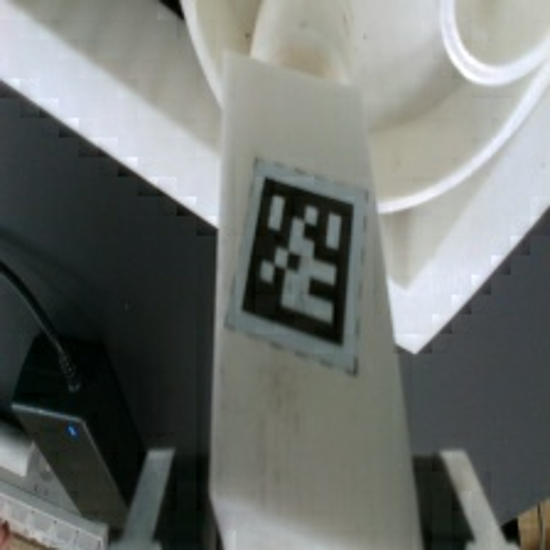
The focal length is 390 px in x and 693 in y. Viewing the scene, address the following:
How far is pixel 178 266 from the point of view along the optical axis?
0.21 m

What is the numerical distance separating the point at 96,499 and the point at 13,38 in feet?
0.80

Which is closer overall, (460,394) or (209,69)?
(209,69)

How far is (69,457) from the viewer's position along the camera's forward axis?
0.891 feet

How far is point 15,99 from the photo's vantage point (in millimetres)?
172

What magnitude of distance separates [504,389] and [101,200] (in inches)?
8.78

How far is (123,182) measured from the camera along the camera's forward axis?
186 mm

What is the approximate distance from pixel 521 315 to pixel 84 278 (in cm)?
23.4

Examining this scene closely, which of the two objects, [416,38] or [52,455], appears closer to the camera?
[416,38]

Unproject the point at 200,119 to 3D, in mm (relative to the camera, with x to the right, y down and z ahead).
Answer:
(-27, -29, 131)

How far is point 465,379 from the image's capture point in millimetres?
218

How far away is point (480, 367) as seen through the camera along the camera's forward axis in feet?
0.69

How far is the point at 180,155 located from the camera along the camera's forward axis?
13.2 centimetres

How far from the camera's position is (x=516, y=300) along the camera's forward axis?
184mm

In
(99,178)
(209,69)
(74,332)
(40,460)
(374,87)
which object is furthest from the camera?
(40,460)

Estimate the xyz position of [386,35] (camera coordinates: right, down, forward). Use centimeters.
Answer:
(3.5, -4.3, 12.8)

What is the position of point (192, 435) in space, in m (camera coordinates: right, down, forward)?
(-0.067, 0.072, 0.302)

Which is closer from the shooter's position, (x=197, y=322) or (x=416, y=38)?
(x=416, y=38)

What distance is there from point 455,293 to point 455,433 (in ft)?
0.41

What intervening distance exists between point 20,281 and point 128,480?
0.13 metres

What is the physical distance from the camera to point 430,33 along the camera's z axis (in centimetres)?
12.3

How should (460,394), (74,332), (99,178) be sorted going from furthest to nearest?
(74,332) > (460,394) > (99,178)

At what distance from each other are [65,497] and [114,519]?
0.06m
